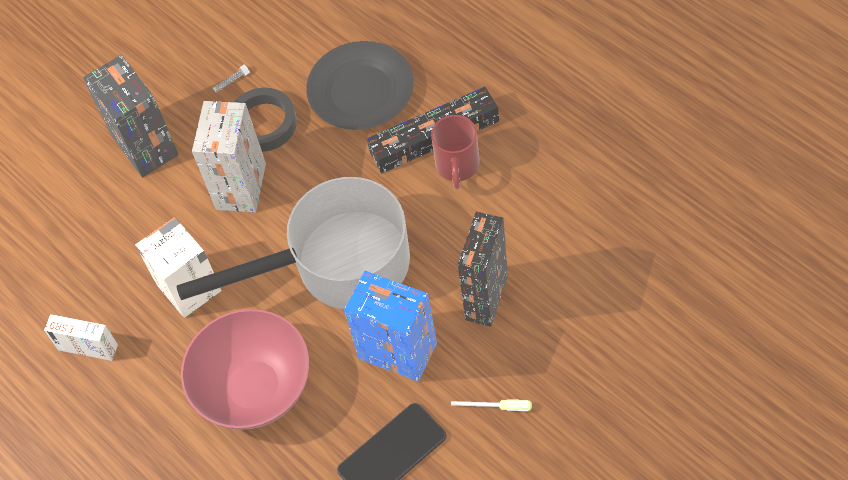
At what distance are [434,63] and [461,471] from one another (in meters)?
0.683

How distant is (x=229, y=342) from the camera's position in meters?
2.088

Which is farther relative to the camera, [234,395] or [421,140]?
[421,140]

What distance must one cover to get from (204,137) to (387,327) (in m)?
0.404

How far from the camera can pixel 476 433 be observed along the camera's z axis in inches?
79.26

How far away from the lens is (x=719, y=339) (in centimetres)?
205.1

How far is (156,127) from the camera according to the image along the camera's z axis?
2.196 meters

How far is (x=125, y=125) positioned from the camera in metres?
2.149

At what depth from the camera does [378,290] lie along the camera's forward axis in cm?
195.7

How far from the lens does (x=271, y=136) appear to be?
225.3 cm

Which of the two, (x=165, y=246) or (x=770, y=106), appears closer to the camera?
(x=165, y=246)

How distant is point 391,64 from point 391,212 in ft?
0.948

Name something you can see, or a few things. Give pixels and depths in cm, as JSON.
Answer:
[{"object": "mug", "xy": [455, 148], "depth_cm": 223.8}]

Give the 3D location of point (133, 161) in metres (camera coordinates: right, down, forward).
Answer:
(-0.443, -0.120, 2.236)

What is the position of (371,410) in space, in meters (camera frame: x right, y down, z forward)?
(-0.073, 0.238, 2.043)

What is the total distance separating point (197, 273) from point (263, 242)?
0.145 m

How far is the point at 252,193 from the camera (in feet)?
7.178
